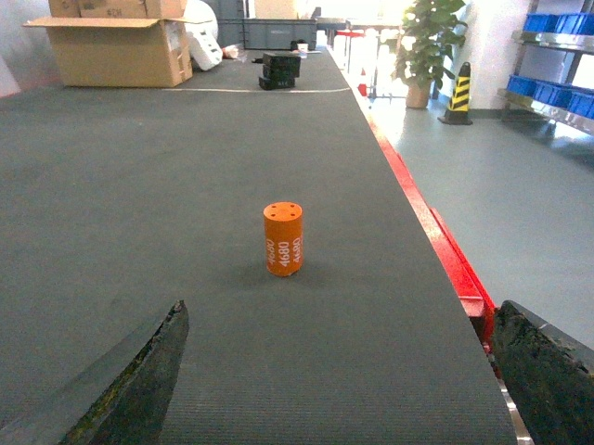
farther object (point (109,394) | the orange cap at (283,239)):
orange cap at (283,239)
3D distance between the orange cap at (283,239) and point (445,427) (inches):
9.2
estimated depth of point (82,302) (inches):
15.9
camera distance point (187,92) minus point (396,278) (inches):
38.5
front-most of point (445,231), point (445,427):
point (445,427)
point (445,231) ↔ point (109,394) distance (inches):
21.4
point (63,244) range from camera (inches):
19.8
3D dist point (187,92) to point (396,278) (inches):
50.1
